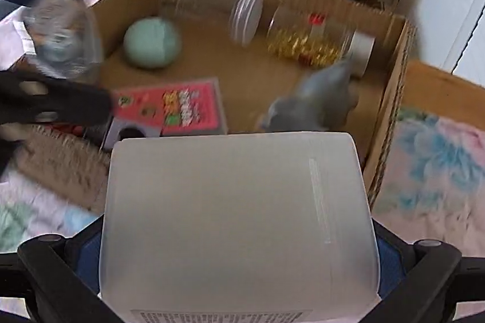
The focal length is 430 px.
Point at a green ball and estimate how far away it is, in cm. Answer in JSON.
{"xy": [152, 43], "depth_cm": 35.8}
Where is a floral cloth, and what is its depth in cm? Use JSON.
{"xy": [445, 162], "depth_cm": 33.7}
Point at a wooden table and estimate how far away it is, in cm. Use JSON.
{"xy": [457, 88], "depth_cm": 41.1}
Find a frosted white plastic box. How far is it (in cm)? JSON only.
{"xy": [239, 220], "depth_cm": 11.2}
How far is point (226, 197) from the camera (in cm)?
11.5
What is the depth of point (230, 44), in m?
0.40
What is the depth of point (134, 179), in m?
0.12
